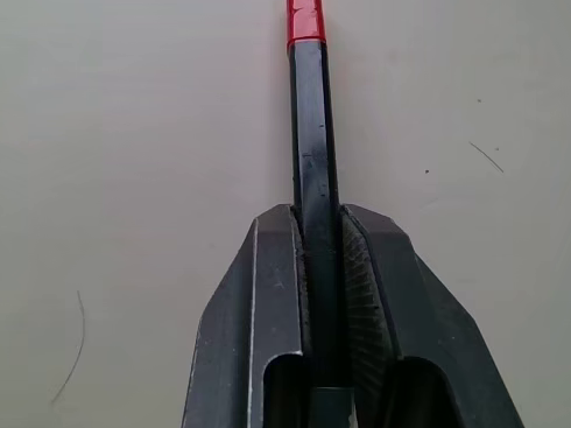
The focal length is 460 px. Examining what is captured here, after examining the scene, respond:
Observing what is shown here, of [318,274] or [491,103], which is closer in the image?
[318,274]

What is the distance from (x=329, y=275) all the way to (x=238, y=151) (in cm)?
4.3

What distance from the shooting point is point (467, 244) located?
0.361ft

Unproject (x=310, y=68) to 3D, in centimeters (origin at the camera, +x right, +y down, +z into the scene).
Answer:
(0.6, -3.3, 10.4)

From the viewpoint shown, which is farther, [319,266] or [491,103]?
[491,103]

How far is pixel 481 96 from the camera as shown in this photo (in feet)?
0.394

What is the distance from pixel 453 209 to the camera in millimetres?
112

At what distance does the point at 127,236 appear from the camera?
0.108 metres

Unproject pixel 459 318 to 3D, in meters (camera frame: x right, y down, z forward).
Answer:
(0.024, 0.015, 0.067)

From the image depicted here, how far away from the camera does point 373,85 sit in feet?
0.397

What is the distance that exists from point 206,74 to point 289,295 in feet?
0.252

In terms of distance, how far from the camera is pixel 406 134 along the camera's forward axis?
11.7cm

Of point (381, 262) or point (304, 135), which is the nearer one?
point (381, 262)

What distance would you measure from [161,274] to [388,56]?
0.082m

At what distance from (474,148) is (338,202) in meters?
0.044

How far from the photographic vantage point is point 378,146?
0.116 m

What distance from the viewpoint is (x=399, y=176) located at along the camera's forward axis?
114 mm

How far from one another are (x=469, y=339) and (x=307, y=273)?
0.107ft

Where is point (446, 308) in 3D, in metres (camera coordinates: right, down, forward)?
(0.023, 0.013, 0.068)

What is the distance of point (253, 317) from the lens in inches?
2.54

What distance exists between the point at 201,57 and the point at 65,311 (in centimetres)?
7.4
